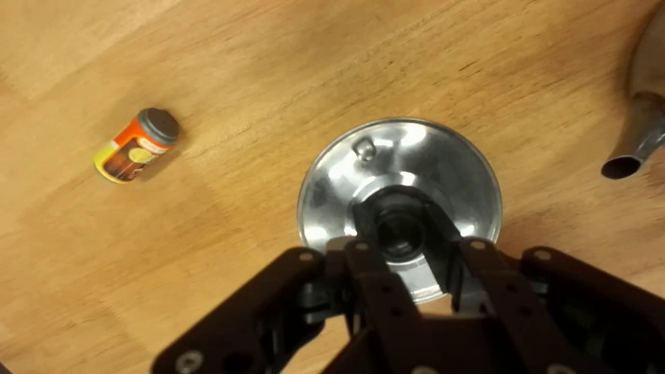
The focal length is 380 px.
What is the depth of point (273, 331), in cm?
9.7
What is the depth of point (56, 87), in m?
0.26
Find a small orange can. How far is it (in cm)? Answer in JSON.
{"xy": [146, 138], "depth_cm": 24.0}
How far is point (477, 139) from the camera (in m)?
0.25
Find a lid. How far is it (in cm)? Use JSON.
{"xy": [398, 151], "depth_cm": 16.2}
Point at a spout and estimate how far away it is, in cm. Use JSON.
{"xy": [642, 138], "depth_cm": 19.7}
